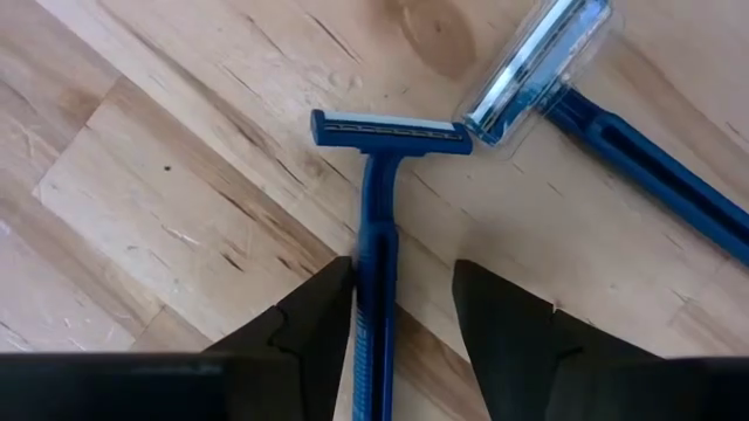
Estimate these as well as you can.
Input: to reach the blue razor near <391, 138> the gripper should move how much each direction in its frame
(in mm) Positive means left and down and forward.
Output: 7, -43, -16
